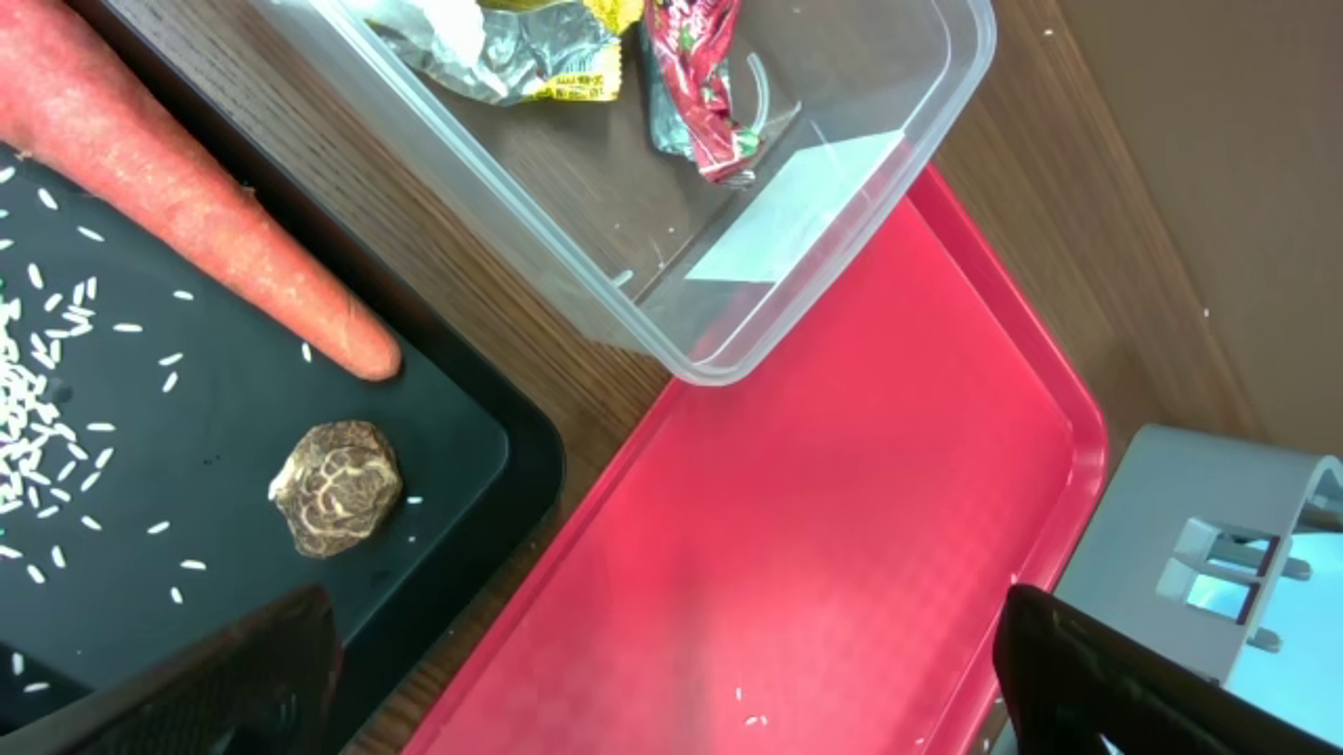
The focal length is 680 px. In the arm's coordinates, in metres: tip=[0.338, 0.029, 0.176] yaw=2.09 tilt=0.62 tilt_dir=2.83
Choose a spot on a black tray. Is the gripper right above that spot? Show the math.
Black tray: pixel (473, 437)
Where the gripper would land: (442, 441)
Gap right in the picture ~ 0.011 m
Gap up in the picture ~ 0.002 m
Picture right, in the arm's axes = (cos(yaw), sin(yaw)) = (cos(2.09), sin(2.09)) = (-0.496, 0.868)
Picture up, in the arm's axes = (-sin(yaw), cos(yaw)) = (-0.868, -0.496)
Move = gap right * picture right + gap up * picture up = 0.011 * (-0.496, 0.868) + 0.002 * (-0.868, -0.496) = (-0.007, 0.009) m
New position = tip + move = (0.338, 0.029) + (-0.007, 0.009) = (0.331, 0.038) m
Length of the move = sqrt((-0.007)**2 + 0.009**2) = 0.011 m
Lined up (within 0.02 m)? 0.011 < 0.02, so yes
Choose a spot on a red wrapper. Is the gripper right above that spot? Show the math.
Red wrapper: pixel (720, 135)
Where the gripper would land: (442, 441)
Gap right in the picture ~ 0.107 m
Gap up in the picture ~ 0.124 m
Picture right, in the arm's axes = (cos(yaw), sin(yaw)) = (cos(2.09), sin(2.09)) = (-0.496, 0.868)
Picture up, in the arm's axes = (-sin(yaw), cos(yaw)) = (-0.868, -0.496)
Move = gap right * picture right + gap up * picture up = 0.107 * (-0.496, 0.868) + 0.124 * (-0.868, -0.496) = (-0.161, 0.031) m
New position = tip + move = (0.338, 0.029) + (-0.161, 0.031) = (0.177, 0.060) m
Length of the move = sqrt((-0.161)**2 + 0.031**2) = 0.164 m
Lined up (within 0.02 m)? 0.164 >= 0.02, so no
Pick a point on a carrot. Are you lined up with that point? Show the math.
Carrot: pixel (87, 122)
Where the gripper would land: (442, 441)
Gap right in the picture ~ -0.096 m
Gap up in the picture ~ 0.096 m
Picture right, in the arm's axes = (cos(yaw), sin(yaw)) = (cos(2.09), sin(2.09)) = (-0.496, 0.868)
Picture up, in the arm's axes = (-sin(yaw), cos(yaw)) = (-0.868, -0.496)
Move = gap right * picture right + gap up * picture up = -0.096 * (-0.496, 0.868) + 0.096 * (-0.868, -0.496) = (-0.036, -0.131) m
New position = tip + move = (0.338, 0.029) + (-0.036, -0.131) = (0.302, -0.102) m
Length of the move = sqrt((-0.036)**2 + (-0.131)**2) = 0.136 m
Lined up (within 0.02 m)? 0.136 >= 0.02, so no
